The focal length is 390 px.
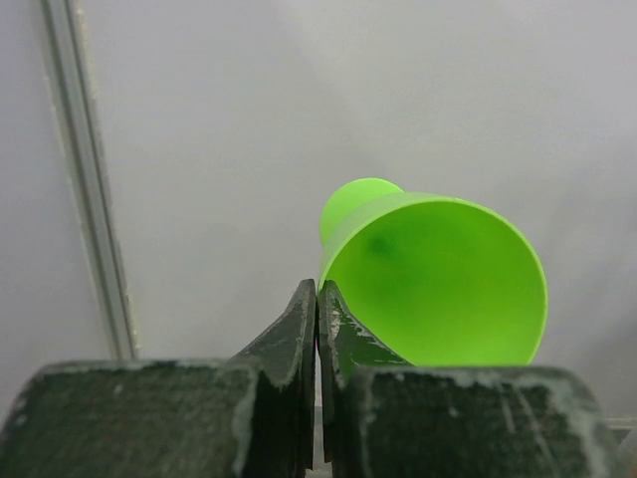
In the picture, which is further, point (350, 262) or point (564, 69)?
point (564, 69)

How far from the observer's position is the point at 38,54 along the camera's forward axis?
16.18 inches

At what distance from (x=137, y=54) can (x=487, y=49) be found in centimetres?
39.6

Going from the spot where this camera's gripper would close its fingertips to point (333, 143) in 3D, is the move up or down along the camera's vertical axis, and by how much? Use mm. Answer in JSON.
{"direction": "up", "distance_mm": 136}

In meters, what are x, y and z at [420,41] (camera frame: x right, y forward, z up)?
(0.105, 0.422, 0.215)

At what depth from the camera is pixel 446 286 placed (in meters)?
0.18

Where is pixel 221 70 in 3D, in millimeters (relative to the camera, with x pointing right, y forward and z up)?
(-120, 449, 195)

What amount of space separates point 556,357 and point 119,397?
0.72 m

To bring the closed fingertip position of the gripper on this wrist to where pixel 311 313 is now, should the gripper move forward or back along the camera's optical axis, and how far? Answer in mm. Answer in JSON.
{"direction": "back", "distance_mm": 38}

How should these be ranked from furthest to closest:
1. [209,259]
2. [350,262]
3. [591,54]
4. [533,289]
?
[209,259] → [591,54] → [350,262] → [533,289]

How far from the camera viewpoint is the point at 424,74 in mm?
436

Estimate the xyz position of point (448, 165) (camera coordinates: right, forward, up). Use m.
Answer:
(0.153, 0.480, 0.090)

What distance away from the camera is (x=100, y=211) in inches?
20.57

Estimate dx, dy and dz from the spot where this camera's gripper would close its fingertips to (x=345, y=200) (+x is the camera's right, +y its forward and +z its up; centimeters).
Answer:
(1.8, 13.1, 4.6)

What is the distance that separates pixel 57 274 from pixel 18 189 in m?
0.12

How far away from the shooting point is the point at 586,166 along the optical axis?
18.52 inches

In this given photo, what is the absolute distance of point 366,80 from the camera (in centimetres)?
44.3

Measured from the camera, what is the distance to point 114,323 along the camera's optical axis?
60.7 cm

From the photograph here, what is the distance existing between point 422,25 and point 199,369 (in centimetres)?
46.5

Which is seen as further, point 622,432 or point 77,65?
point 622,432

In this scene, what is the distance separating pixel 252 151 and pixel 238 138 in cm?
2.3

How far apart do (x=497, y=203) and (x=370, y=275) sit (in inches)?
13.96

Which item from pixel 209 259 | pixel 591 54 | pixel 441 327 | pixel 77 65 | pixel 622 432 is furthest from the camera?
pixel 622 432

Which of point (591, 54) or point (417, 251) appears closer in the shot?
point (417, 251)

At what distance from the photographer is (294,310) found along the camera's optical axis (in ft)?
0.36

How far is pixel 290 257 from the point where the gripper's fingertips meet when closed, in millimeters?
411

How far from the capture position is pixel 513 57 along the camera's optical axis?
42.3 centimetres
